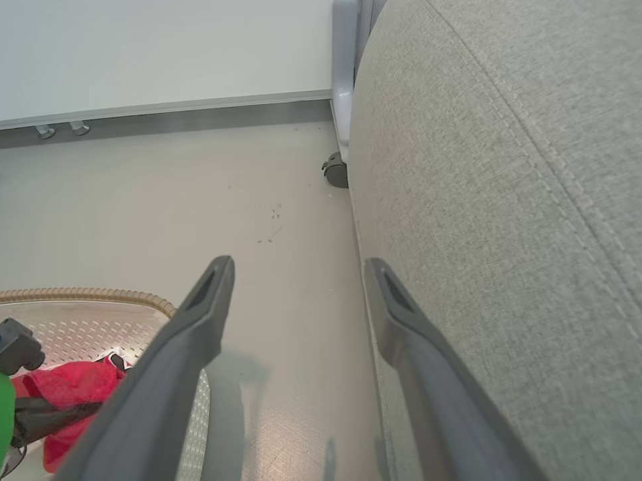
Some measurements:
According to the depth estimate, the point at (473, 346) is 5.6 inches from the camera.
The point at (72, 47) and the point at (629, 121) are 28.9 inches apart.
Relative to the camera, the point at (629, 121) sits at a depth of 5.1 inches.
